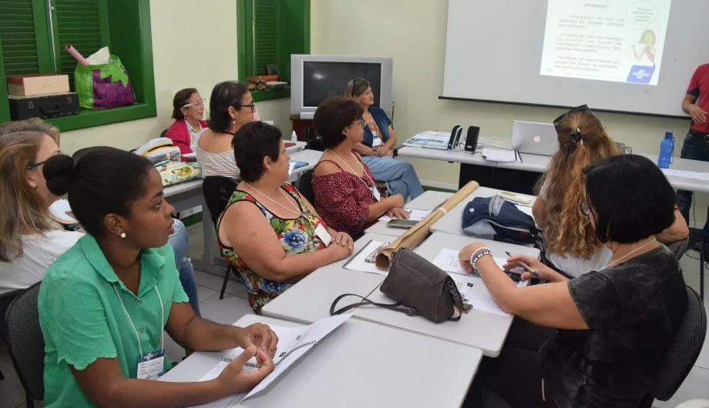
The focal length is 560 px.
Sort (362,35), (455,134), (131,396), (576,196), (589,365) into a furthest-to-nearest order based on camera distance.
(362,35) → (455,134) → (576,196) → (589,365) → (131,396)

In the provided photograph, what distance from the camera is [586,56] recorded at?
5227mm

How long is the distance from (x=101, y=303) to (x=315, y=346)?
1.84 feet

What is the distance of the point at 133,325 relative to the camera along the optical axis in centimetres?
147

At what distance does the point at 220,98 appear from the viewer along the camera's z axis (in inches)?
142

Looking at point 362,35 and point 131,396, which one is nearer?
point 131,396

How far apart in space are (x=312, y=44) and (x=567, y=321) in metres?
5.45

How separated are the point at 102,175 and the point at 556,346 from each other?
52.9 inches

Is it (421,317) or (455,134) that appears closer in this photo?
(421,317)

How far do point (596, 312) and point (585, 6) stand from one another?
4.46 m

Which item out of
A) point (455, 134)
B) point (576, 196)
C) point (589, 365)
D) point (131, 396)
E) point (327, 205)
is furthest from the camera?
point (455, 134)

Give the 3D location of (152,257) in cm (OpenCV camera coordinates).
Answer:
(-55, 15, 152)

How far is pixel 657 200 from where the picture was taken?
1463mm

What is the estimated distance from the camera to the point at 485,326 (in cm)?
171

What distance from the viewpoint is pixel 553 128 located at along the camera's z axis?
13.1 feet

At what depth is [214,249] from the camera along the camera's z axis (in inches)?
158

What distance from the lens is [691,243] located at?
4.77 m

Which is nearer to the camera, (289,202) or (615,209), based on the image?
(615,209)

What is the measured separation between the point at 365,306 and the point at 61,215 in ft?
5.27

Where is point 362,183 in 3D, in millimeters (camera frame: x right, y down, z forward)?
(44, -110, 3014)

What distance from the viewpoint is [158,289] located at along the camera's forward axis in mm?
1544

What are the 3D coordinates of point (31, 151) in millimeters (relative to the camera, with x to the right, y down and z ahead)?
(-1197, -196, 2078)

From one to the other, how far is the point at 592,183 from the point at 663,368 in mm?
536
